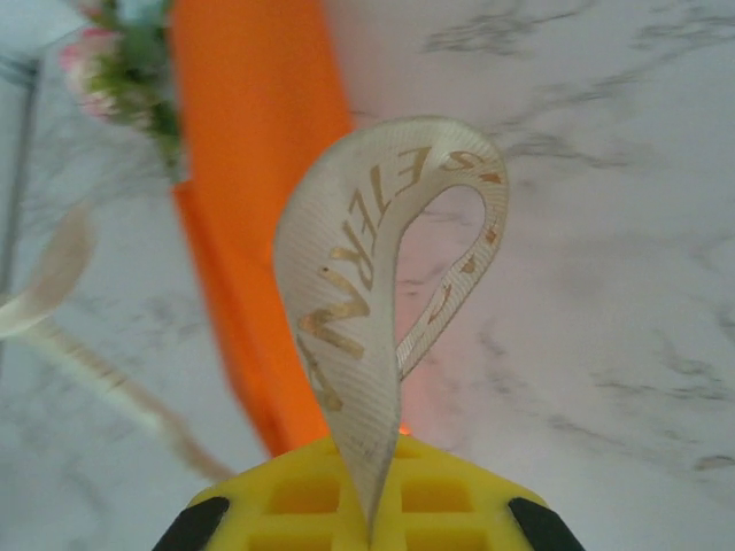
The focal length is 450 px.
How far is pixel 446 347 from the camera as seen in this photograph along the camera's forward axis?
9.77 inches

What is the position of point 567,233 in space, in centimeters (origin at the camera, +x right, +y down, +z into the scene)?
(9.9, -2.3, 22.3)

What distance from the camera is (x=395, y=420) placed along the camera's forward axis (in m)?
0.067

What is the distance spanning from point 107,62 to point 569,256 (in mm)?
405

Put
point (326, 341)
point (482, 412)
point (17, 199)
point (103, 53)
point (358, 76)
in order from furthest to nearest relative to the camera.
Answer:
point (17, 199), point (103, 53), point (358, 76), point (482, 412), point (326, 341)

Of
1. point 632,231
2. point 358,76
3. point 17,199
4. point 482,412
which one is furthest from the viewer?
point 17,199

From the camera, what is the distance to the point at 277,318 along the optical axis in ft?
0.625

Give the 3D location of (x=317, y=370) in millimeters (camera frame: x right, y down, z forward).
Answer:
(-7, 14, 68)

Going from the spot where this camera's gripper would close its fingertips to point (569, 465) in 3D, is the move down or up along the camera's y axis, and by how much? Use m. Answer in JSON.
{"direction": "down", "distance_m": 0.051}

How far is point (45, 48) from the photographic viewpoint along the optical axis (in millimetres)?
583

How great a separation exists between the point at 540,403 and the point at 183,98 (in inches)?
8.44

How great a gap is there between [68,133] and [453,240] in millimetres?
496

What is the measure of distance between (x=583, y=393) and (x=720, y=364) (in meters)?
0.054

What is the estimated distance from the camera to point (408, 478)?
0.071 metres

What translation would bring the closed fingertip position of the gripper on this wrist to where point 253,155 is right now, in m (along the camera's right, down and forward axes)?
(-0.049, -0.088, 0.097)

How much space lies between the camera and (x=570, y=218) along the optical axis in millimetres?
223

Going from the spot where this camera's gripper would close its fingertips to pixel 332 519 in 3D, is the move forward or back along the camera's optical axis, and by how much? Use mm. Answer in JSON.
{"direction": "back", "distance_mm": 34}

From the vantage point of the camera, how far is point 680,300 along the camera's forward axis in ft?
0.640

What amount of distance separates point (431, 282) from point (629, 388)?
11.0 centimetres

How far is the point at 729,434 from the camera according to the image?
18.1cm

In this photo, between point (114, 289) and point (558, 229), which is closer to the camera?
point (558, 229)

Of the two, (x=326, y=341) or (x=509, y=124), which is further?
(x=509, y=124)

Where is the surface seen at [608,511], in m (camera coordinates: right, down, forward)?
(0.107, 0.103, 0.199)

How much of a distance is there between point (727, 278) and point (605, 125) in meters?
0.088

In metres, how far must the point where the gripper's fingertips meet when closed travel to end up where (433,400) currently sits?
0.162

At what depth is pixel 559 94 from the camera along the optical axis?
233 mm

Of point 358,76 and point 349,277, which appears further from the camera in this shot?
point 358,76
